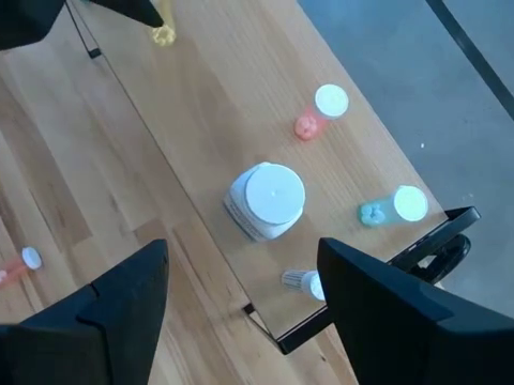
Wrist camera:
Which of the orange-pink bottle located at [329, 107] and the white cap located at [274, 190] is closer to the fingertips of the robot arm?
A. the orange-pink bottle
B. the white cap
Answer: B
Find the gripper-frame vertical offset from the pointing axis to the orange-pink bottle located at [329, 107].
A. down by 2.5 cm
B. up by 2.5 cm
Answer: B
